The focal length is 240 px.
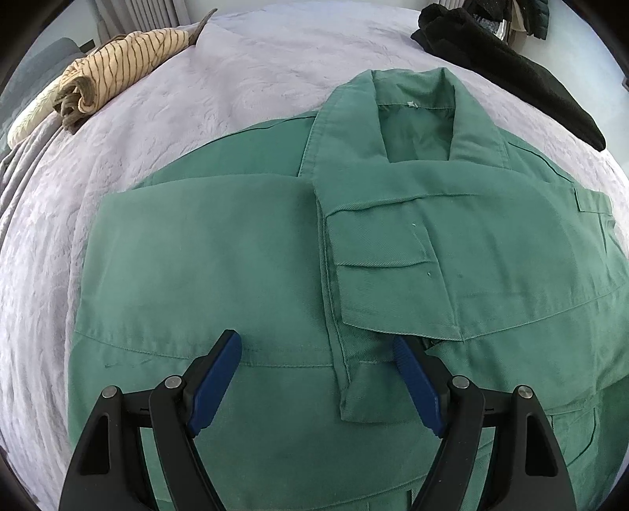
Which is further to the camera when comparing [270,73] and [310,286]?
[270,73]

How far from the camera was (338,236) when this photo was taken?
0.395 feet

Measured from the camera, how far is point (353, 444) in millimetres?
106

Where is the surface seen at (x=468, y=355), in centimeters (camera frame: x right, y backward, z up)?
(7.9, -10.2, -4.4)

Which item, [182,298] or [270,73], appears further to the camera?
[270,73]

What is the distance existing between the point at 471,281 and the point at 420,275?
0.031m

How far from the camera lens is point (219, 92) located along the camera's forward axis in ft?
0.738

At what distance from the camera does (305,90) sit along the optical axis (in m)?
0.207

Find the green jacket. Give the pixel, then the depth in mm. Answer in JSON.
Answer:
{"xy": [220, 252], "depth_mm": 137}

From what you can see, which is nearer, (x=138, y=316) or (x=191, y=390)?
(x=191, y=390)

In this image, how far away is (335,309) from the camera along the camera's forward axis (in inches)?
4.80

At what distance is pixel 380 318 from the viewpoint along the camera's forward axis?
0.109m

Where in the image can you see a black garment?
[511, 67]

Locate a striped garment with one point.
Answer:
[118,63]

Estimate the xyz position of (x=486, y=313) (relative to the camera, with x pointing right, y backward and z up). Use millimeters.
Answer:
(91, -104, -23)

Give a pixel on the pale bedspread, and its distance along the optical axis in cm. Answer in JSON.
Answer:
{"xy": [244, 71], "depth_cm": 24.0}

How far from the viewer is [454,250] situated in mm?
114

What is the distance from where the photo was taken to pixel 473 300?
0.107 m

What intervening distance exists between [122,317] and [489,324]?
225 mm

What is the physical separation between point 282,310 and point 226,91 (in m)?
0.272

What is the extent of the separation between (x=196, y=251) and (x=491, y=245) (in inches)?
6.91
